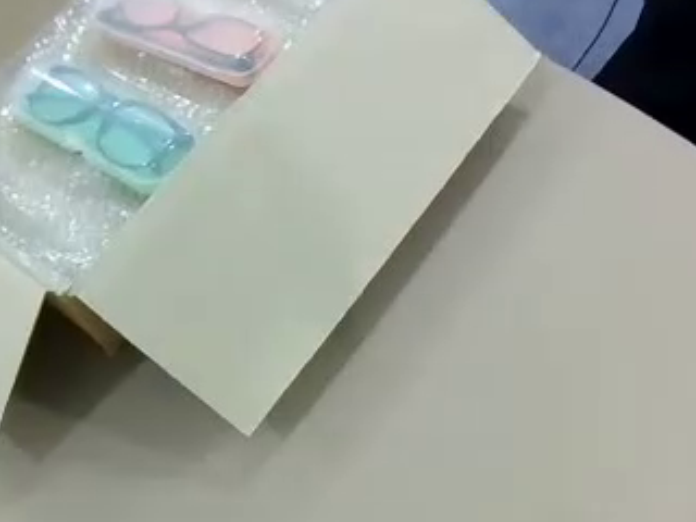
foreground pick, the point at (114, 79) vs the point at (79, 286): The point at (79, 286).
range to the pink case @ (188, 35): 23.0 inches.
the point at (531, 122) depth value: 22.1 inches.
lens-to-point at (655, 148) distance: 21.6 inches.
dist the pink case @ (188, 35) to the point at (79, 286): 10.0 inches.
sensor-to-point at (492, 251) distance: 20.4 inches.
the point at (460, 246) depth (from camera): 20.5 inches.
